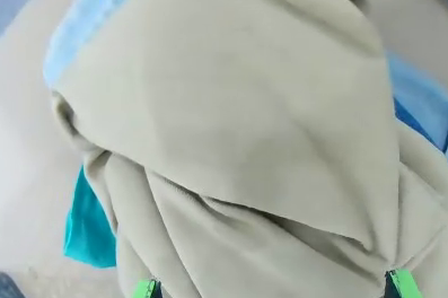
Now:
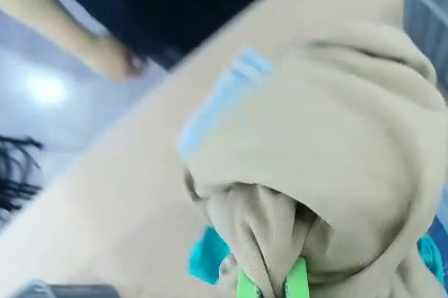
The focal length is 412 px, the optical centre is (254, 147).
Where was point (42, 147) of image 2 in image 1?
out of view
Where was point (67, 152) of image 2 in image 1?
out of view
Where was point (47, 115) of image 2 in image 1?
out of view
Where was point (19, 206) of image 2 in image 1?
out of view
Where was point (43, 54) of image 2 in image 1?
out of view
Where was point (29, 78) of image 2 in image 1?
out of view
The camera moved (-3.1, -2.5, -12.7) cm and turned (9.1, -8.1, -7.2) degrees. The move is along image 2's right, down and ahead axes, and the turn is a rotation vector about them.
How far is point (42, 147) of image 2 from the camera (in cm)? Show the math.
Same point in image 1: out of view, so can't triangulate
Estimated depth: about 163.8 cm
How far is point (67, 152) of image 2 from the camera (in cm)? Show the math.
Same point in image 1: out of view, so can't triangulate
Estimated depth: about 159.7 cm
